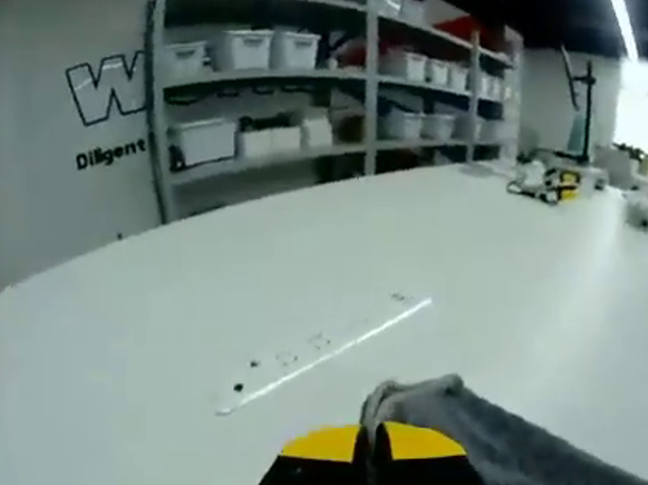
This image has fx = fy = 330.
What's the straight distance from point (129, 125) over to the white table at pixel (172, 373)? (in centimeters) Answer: 222.2 centimeters
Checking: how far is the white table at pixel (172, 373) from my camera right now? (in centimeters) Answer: 30.1 centimeters
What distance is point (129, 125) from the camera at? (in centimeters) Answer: 189.6 centimeters
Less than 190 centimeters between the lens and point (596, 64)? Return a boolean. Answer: false
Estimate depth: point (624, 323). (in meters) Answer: 0.297 meters
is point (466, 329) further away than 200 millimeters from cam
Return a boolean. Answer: true
